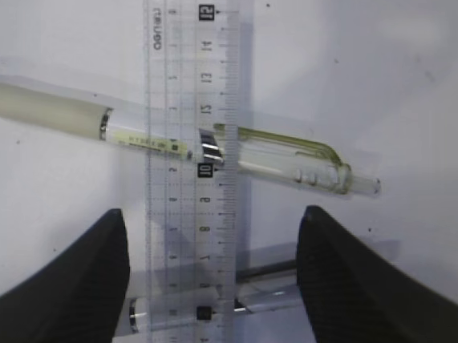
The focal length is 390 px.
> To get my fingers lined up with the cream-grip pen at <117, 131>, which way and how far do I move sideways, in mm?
30 mm left
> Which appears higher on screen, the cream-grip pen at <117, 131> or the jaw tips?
the cream-grip pen at <117, 131>
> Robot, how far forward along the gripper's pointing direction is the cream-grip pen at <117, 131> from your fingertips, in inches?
0.8 in
